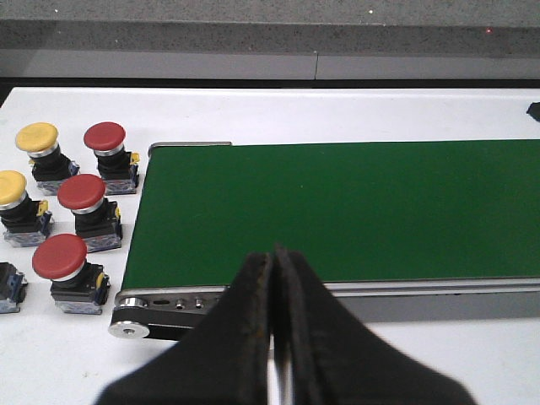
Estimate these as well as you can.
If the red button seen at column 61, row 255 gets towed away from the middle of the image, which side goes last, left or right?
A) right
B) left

A) right

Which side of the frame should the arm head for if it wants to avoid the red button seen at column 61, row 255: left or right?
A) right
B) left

A) right

